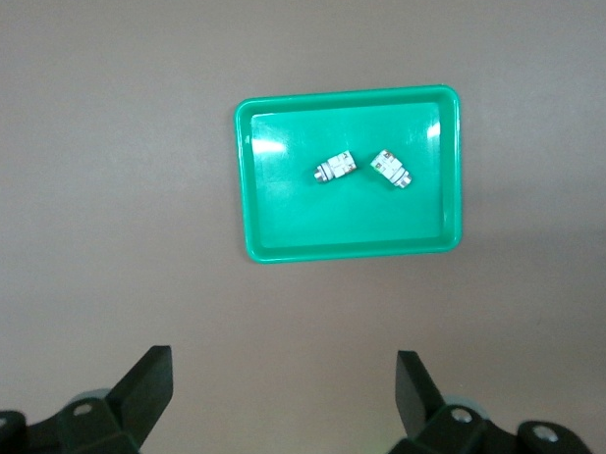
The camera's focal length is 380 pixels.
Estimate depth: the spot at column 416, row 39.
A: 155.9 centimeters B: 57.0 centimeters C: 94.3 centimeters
B
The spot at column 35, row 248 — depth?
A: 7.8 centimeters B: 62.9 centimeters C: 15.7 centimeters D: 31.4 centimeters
B
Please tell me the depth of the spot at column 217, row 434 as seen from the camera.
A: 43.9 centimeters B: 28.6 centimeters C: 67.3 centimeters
C
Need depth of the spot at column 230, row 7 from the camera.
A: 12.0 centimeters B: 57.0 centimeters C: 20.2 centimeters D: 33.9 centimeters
B
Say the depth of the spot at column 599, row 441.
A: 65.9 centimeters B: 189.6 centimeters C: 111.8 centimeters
A
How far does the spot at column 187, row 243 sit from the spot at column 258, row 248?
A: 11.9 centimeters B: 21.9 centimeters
A
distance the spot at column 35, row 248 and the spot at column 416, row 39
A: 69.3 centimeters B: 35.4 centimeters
A
